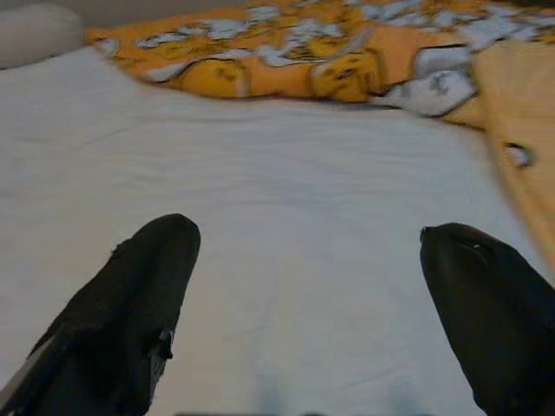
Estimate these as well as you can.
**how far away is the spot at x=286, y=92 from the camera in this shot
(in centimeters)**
59 cm.

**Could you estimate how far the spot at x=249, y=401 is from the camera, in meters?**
0.24 m.

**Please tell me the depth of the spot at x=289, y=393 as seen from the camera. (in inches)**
10 in.

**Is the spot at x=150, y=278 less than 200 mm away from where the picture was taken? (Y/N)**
Y.

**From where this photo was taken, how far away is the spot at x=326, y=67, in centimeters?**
56 cm.

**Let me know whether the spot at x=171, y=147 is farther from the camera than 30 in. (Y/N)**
N.

